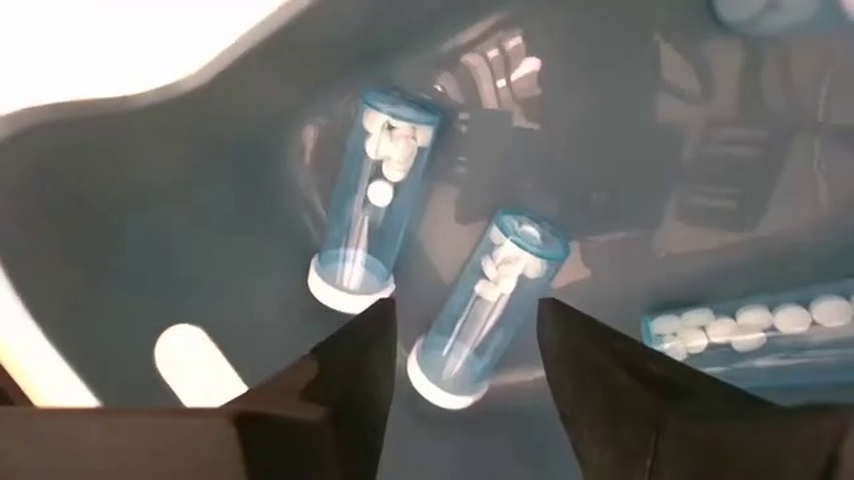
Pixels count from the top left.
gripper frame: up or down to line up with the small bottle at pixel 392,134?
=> Up.
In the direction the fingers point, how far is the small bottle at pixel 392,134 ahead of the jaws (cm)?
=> 2.6 centimeters.
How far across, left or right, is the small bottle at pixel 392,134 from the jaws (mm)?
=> Left 21 millimeters.
